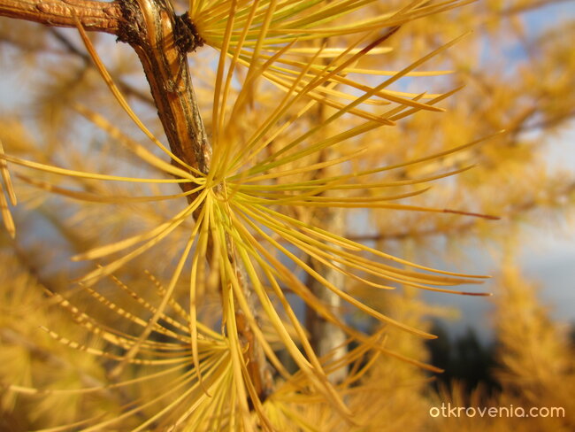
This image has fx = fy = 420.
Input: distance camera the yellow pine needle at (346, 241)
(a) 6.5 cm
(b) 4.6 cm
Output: (b)
